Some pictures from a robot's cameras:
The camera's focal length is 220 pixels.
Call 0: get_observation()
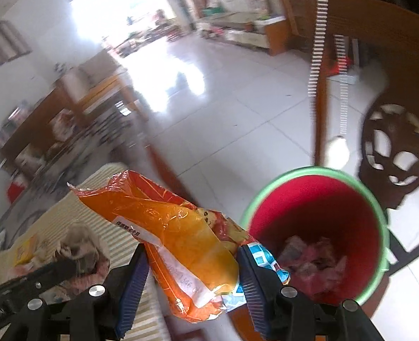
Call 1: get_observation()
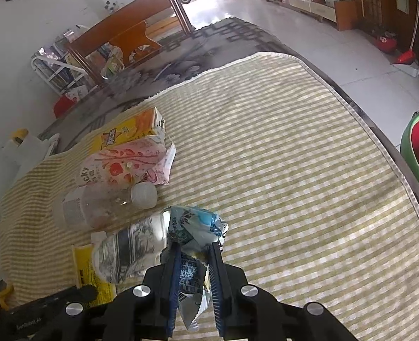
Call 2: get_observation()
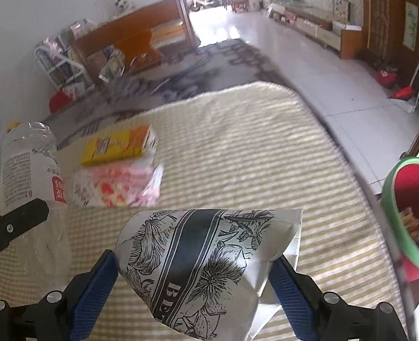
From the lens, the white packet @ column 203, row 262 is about 0.3 feet away.
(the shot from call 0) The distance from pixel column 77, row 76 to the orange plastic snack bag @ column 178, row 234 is 10.6 feet.
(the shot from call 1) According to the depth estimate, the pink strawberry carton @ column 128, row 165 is 0.9 feet from the camera.
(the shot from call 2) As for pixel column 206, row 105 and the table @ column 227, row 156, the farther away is pixel column 206, row 105.
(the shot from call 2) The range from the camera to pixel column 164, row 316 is 0.3 feet.
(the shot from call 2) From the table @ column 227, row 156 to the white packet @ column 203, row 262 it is 0.7 feet.
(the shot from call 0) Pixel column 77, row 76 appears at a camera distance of 7.9 feet.
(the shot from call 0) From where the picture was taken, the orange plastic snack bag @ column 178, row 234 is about 0.3 feet away.
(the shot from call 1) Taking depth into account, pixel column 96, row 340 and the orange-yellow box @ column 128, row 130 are 1.0 feet apart.
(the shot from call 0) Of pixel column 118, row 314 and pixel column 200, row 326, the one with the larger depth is pixel column 200, row 326.
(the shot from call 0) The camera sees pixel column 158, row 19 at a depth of 13.6 feet.
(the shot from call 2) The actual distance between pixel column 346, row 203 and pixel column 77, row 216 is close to 1.3 feet.
